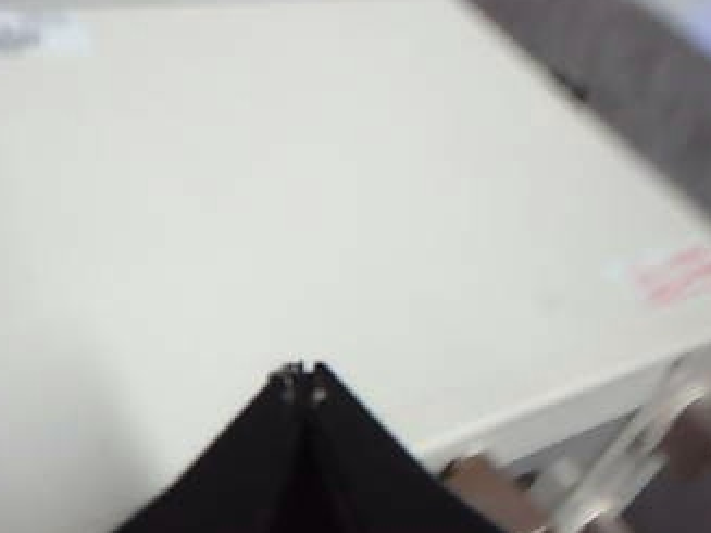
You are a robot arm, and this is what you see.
quick check: the point at (559, 438) or the point at (709, 236) closer to cam?
A: the point at (559, 438) B: the point at (709, 236)
Answer:
A: the point at (559, 438)
What's the camera depth reading for the point at (494, 340)?
A: 1.575 meters B: 0.505 meters C: 0.892 meters D: 0.286 meters
Answer:
D: 0.286 meters
What's the z-distance of the point at (220, 323) from the camera?
A: 2.276 meters B: 0.533 meters C: 0.258 meters D: 1.101 meters
Answer:
C: 0.258 meters
Of the point at (138, 473) and the point at (405, 53), which one is farther from the camera?
A: the point at (138, 473) B: the point at (405, 53)
Answer:
B: the point at (405, 53)
